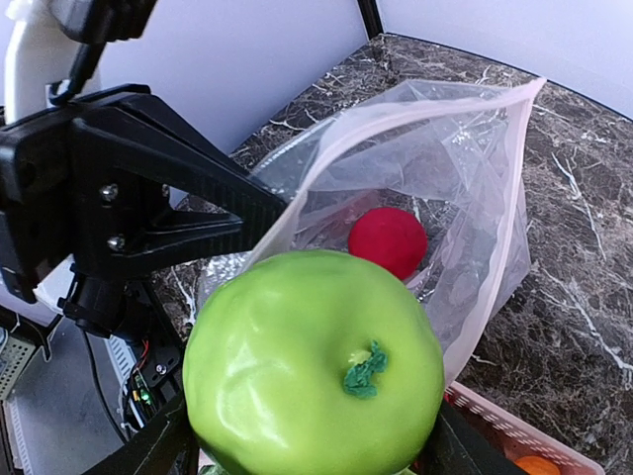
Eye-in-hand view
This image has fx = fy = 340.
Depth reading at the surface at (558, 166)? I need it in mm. 364 mm
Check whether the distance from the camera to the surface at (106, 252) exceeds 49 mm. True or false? true
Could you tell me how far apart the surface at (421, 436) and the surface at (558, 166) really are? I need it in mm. 453 mm
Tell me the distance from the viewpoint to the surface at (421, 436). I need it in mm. 69 mm
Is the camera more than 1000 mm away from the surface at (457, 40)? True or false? false
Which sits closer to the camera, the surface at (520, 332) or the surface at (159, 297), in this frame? the surface at (520, 332)
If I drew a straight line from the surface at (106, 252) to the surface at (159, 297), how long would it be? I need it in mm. 407 mm
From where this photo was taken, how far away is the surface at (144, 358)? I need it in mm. 424 mm
